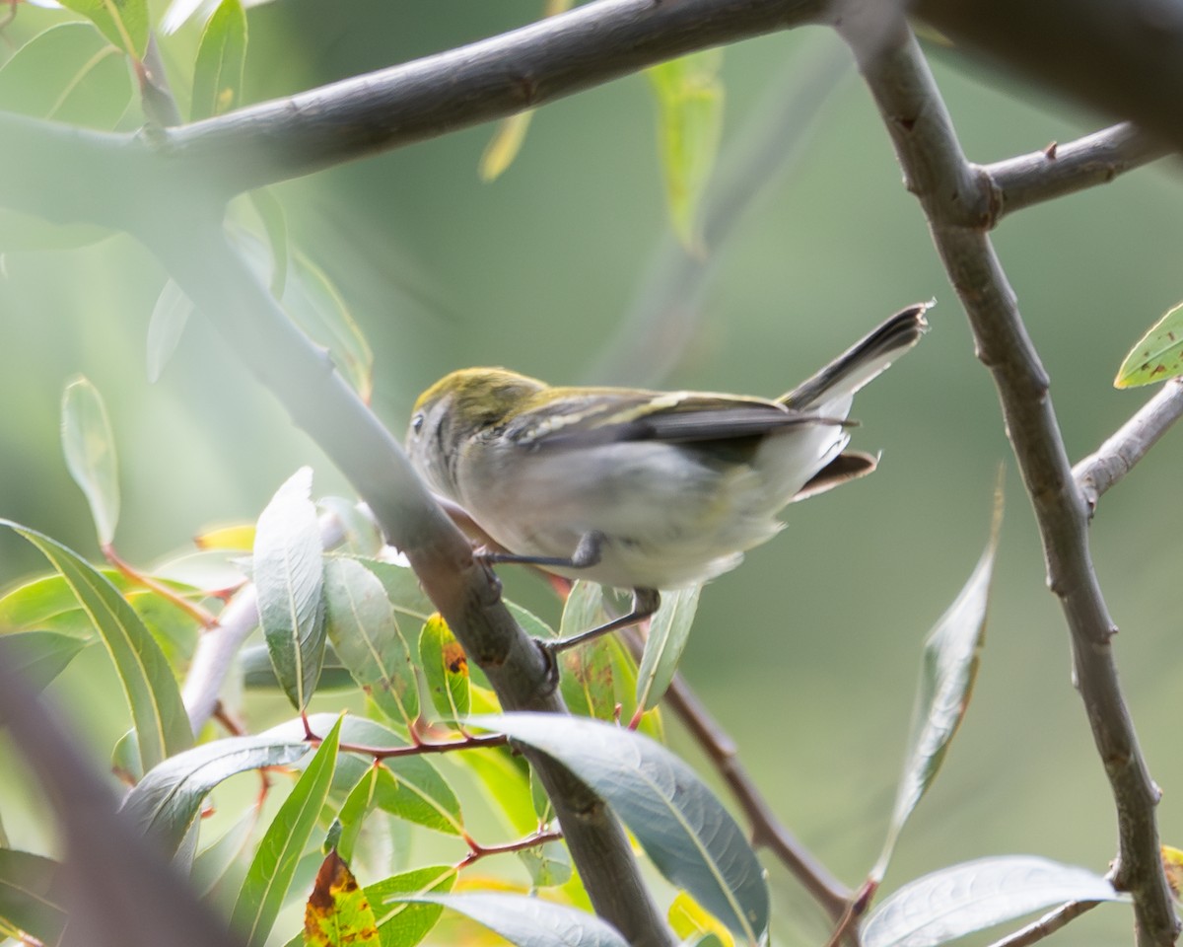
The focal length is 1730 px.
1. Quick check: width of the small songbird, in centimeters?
Approx. 4.6 cm.
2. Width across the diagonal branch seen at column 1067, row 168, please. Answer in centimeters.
Approx. 0.8 cm.
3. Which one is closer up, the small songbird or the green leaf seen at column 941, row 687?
The green leaf.
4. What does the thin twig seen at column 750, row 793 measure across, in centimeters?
Approx. 0.4 cm.
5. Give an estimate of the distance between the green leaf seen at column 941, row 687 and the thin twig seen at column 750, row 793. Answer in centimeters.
Approx. 6.7 cm.
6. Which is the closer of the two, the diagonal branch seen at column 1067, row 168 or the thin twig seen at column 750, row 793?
The diagonal branch.
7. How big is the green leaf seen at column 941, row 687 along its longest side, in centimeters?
Approx. 6.6 cm.
